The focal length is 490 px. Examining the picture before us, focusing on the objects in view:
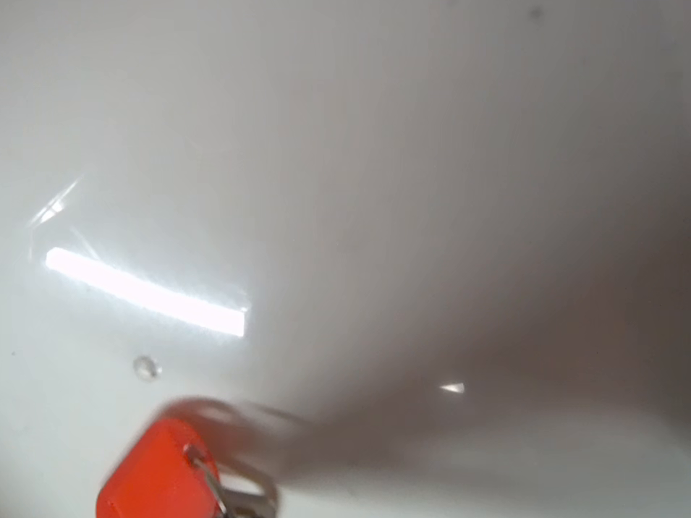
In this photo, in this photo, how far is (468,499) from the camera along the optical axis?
99 mm

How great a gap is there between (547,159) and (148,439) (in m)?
0.088

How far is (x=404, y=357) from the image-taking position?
0.088 m

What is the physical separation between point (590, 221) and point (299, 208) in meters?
0.041

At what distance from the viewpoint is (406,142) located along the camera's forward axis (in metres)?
0.074

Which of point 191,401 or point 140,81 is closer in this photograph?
point 140,81

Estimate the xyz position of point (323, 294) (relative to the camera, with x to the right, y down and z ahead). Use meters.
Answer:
(-0.005, 0.006, 0.084)

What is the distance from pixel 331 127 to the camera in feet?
0.242

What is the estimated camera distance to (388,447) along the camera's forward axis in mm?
96

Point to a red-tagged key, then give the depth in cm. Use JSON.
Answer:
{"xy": [150, 500], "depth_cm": 9.9}

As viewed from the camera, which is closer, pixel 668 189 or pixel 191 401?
pixel 668 189

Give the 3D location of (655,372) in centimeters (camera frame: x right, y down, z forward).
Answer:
(4.5, 1.6, 8.6)

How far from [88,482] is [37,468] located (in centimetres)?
1.4

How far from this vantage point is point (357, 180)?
0.077 metres

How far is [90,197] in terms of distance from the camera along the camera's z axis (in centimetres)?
8.0

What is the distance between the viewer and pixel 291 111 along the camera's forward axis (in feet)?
0.239

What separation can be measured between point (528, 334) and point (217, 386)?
0.056 m
